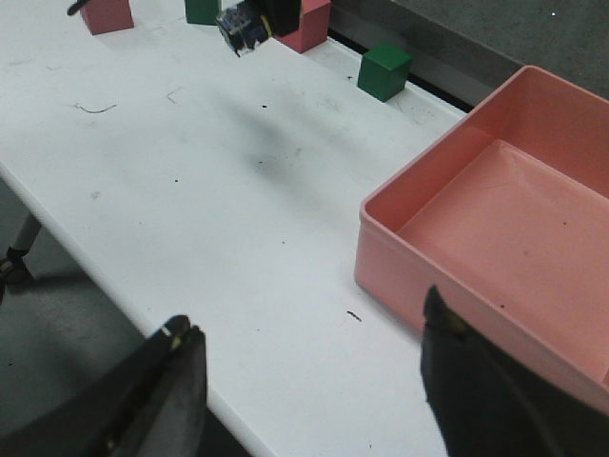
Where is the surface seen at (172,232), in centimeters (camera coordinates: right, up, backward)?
(-12.9, -1.5, -47.1)

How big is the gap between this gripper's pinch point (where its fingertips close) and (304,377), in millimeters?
292

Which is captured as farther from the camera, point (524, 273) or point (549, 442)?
point (524, 273)

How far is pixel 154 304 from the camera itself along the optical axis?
422 millimetres

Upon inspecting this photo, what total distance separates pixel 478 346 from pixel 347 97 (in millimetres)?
568

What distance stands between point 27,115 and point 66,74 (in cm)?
8.4

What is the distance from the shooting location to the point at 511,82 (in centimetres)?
50.0

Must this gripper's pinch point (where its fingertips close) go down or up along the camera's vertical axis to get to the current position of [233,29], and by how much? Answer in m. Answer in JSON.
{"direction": "up", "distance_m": 0.194}

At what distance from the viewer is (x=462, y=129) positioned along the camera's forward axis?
0.46 m

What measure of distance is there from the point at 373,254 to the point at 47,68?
0.50m

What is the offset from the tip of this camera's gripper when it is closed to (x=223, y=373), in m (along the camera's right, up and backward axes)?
(-0.068, -0.097, -0.271)

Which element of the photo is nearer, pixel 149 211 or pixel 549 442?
pixel 549 442

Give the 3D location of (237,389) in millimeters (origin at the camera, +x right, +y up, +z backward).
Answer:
(-52, -139, -381)

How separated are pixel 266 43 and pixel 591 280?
1.685 feet

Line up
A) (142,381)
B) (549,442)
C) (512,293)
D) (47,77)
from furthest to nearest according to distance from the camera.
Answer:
(47,77) > (512,293) > (142,381) > (549,442)

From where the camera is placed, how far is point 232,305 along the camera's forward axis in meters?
0.43

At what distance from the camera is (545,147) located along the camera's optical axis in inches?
21.70

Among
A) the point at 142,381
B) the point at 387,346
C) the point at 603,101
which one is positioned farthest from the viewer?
the point at 603,101

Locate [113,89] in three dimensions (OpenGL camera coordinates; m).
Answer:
(-0.239, 0.163, -0.601)

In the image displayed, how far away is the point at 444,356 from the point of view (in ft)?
0.32

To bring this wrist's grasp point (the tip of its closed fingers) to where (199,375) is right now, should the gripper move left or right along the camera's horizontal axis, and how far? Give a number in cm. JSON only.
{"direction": "left", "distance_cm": 2.7}

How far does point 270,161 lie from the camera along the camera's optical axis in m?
0.55

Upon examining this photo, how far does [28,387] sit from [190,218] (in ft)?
2.82

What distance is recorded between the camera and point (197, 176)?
521 millimetres

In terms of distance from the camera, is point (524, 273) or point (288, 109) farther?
point (288, 109)

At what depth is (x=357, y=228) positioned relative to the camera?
19.37 inches

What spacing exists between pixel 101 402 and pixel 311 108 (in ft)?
1.85
